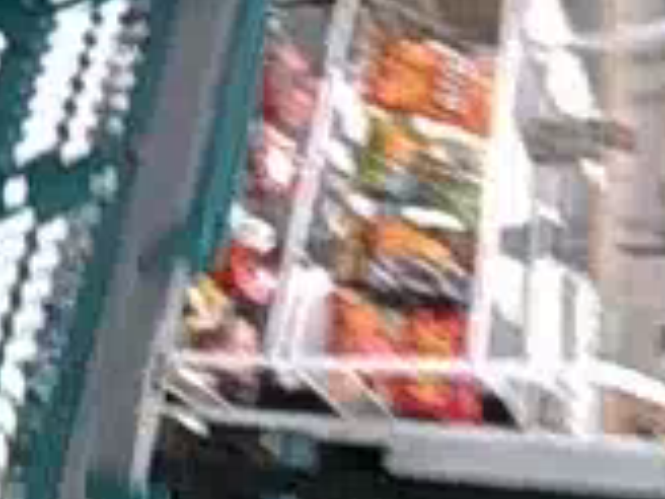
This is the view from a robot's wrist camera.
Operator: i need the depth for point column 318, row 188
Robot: 136.9 centimetres
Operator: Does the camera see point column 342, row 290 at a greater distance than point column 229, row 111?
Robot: yes
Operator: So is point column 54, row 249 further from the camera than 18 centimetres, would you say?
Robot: yes
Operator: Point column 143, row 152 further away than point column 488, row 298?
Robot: no
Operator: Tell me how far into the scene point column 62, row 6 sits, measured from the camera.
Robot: 43.6 centimetres
